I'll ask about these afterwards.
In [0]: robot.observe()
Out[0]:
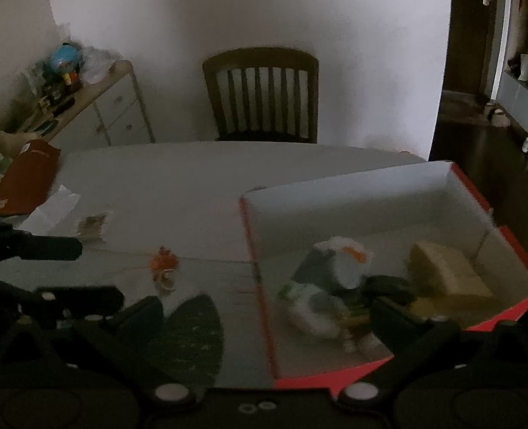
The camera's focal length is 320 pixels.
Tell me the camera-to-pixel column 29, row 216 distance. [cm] 55.0 cm
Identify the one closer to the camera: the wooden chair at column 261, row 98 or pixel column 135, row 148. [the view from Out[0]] pixel column 135, row 148
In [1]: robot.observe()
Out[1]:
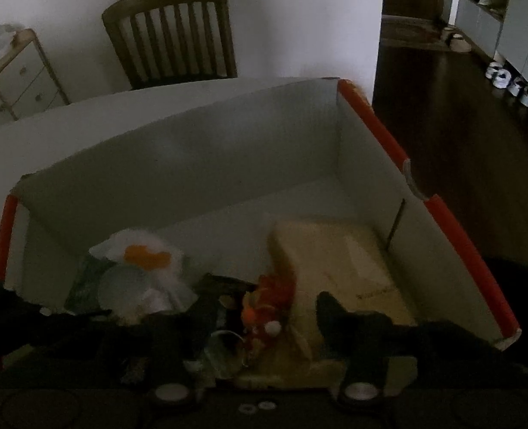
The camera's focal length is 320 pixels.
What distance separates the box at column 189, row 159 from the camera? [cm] 24.0 cm
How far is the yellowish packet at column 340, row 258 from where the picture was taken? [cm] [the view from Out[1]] 19.8 cm
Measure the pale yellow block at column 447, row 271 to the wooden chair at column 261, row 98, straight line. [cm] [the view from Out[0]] 108.0 cm
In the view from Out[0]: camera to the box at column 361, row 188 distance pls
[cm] 37.0 cm
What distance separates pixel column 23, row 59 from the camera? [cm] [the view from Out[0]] 89.2 cm
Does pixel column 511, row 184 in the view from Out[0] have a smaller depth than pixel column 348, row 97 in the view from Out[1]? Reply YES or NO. NO
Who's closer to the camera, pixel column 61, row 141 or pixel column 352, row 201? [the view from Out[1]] pixel column 352, row 201
